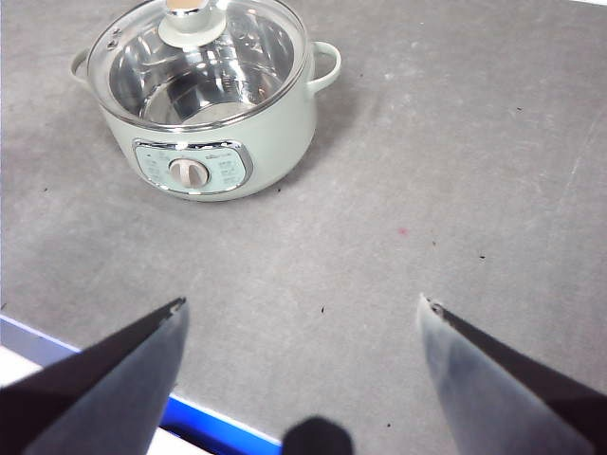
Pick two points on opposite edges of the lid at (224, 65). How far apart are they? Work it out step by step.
Actual size: about 23.6 cm
Edges: (87, 65), (303, 65)
Size in the image = 303 - 87 = 216 px
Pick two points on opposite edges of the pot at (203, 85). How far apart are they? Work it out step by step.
Actual size: about 23.6 cm
Edges: (122, 149), (304, 28)
Size in the image = sqrt((304 - 122)^2 + (149 - 28)^2) = 219 px
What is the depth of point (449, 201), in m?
0.510
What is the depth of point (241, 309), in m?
0.452
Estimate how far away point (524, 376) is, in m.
0.087
